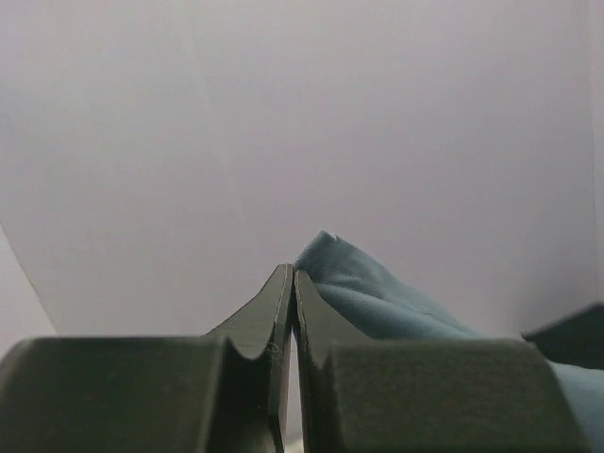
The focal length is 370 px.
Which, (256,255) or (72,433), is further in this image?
(256,255)

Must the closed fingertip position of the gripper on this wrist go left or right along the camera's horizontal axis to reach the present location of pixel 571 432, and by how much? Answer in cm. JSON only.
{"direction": "right", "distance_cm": 2.3}

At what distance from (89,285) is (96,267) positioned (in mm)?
37

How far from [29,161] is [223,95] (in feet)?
1.116

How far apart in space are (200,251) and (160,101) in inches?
10.85

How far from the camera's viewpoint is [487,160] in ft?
2.604

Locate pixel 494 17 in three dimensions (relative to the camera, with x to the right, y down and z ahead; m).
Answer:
(0.396, -0.420, 0.722)

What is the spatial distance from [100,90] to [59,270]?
12.73 inches

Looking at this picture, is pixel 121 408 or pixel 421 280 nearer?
pixel 121 408

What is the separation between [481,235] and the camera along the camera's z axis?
0.835 meters

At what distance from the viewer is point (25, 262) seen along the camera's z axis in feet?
2.103

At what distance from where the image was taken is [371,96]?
2.315 feet

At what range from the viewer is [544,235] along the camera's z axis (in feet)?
2.869

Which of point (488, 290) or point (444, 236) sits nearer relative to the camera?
point (444, 236)

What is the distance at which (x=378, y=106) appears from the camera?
0.713 meters

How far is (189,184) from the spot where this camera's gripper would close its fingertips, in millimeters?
564

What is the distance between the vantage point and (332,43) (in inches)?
26.29

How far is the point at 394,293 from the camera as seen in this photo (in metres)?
0.160

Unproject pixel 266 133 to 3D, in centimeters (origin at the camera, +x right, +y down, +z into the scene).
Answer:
(-5.1, -17.7, 68.0)

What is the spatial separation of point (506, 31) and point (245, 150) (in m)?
0.576

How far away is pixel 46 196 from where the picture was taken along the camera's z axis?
0.625 metres

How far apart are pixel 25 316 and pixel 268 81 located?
573 millimetres

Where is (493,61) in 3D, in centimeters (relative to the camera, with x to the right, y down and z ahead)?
(40.3, -34.2, 74.3)

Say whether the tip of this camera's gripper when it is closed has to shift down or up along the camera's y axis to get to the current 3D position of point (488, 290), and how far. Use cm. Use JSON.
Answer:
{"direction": "down", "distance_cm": 12.5}

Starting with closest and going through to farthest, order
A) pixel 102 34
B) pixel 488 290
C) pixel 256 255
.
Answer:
pixel 102 34
pixel 256 255
pixel 488 290

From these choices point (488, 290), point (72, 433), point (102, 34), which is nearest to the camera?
point (72, 433)

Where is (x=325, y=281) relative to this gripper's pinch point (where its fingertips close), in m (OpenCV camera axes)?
(0.014, 0.003, 0.001)
